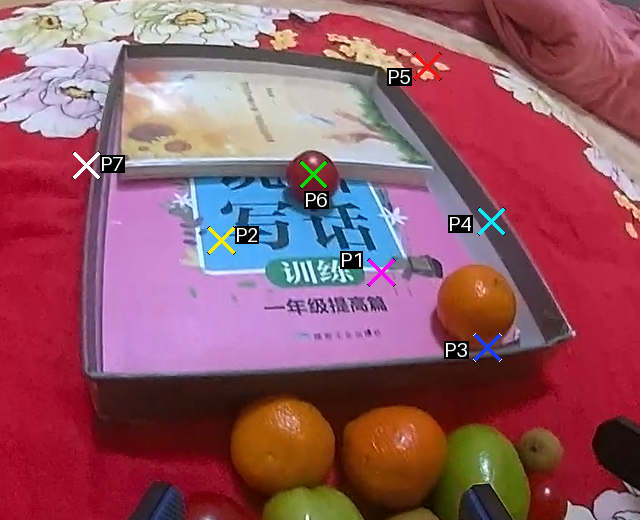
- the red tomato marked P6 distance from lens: 0.26 metres
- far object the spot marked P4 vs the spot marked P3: The spot marked P4
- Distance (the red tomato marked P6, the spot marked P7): 0.13 metres
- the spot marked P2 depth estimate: 0.24 metres
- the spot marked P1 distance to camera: 0.25 metres
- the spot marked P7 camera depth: 0.25 metres
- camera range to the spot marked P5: 0.48 metres
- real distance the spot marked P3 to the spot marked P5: 0.37 metres
